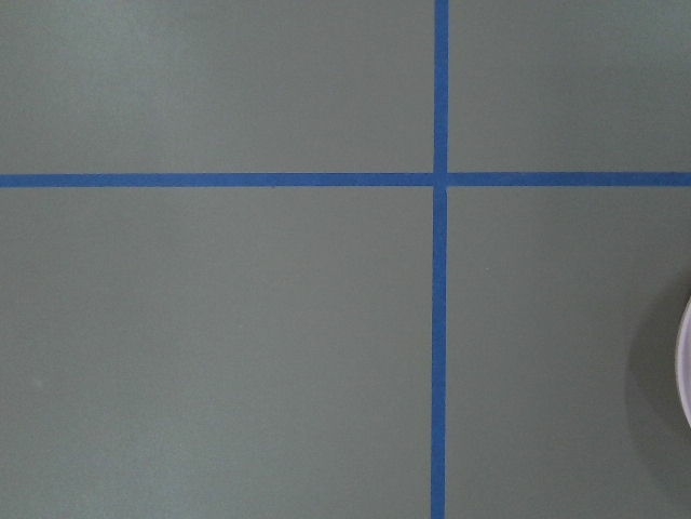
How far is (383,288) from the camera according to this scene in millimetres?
367

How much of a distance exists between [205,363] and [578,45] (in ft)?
1.169

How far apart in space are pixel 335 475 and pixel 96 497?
0.611 ft

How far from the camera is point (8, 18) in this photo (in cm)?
39.3

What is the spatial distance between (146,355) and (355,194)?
0.200 metres

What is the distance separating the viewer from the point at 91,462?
1.263ft

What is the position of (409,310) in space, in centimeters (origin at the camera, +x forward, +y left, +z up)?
(36.5, -4.7, -3.6)

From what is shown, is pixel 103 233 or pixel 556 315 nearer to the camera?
pixel 556 315

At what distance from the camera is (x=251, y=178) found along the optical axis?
376 millimetres

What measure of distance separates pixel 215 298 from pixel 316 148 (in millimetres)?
136

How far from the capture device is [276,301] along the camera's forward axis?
0.374 m

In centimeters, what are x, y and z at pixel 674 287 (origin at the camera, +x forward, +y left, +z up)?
(34.9, -23.0, -1.8)

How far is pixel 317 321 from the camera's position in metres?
0.371

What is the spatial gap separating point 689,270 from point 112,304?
421mm

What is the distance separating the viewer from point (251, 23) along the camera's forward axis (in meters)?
0.376

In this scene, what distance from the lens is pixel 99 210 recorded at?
0.385 meters

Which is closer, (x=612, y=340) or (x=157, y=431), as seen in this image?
(x=612, y=340)

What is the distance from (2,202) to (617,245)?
0.464m

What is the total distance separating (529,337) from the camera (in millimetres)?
358

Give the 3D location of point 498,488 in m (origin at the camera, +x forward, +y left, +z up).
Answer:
(0.359, -0.110, -0.162)
